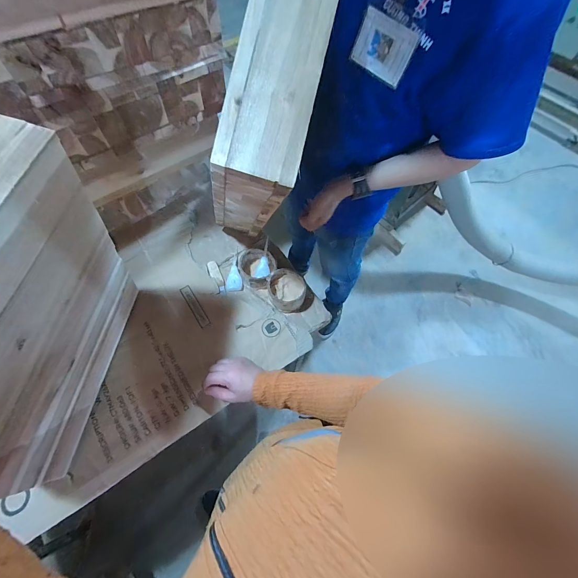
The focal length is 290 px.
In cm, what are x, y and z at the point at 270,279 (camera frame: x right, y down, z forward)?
(-3.9, -2.0, 62.1)

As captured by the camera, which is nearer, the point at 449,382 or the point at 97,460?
the point at 97,460

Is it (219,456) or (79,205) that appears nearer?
(79,205)

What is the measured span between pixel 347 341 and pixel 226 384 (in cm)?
104.3

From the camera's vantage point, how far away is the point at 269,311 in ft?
2.066

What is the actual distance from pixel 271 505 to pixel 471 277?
1.811 m

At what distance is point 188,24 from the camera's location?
49.3 cm

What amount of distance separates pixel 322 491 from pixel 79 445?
19.30 inches

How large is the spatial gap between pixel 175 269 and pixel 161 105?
0.326 m

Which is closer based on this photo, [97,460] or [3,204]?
[3,204]

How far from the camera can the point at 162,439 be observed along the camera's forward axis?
0.522 m

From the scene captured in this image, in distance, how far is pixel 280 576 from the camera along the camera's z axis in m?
0.195

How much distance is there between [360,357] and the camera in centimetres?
145.4

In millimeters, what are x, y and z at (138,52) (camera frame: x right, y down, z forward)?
(-249, -390, 479)

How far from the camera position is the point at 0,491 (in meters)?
0.333

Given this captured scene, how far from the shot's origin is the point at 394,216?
5.310ft

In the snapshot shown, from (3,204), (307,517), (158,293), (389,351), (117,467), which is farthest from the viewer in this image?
(389,351)

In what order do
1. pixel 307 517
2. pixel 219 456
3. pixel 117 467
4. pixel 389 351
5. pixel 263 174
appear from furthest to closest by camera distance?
pixel 389 351
pixel 219 456
pixel 117 467
pixel 263 174
pixel 307 517

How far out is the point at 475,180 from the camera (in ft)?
6.588

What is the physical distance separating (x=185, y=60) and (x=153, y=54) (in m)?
0.058

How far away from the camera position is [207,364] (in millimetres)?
585

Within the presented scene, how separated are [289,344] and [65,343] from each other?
0.375 metres

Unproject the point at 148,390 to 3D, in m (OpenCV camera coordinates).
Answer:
(-0.271, 0.197, 0.556)
